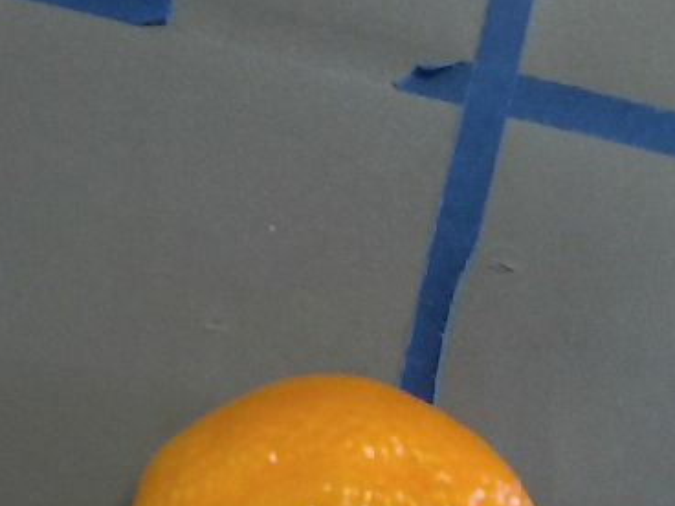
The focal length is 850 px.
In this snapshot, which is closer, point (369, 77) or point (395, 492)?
point (395, 492)

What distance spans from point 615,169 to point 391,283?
0.182 feet

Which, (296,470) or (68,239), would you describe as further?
(68,239)

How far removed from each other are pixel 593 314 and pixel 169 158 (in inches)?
3.85

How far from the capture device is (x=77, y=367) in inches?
6.98

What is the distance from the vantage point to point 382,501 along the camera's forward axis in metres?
0.138

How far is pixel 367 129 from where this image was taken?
0.185 meters

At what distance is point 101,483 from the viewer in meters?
0.177

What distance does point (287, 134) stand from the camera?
0.183 metres

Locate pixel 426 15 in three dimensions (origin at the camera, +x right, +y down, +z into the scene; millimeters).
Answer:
(20, -53, 187)

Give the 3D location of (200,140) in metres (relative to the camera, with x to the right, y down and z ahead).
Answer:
(-0.030, -0.024, 0.181)

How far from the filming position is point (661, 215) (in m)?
0.193

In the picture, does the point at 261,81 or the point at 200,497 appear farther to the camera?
the point at 261,81

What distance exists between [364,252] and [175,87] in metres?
0.054

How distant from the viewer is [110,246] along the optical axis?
0.178 m

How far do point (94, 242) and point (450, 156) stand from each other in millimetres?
79

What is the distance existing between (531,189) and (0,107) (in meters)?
0.117

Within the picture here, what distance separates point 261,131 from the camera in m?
0.183

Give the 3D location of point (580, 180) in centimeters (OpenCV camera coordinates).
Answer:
(5.3, -1.6, 19.0)

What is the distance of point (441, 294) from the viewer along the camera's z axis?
0.612 ft
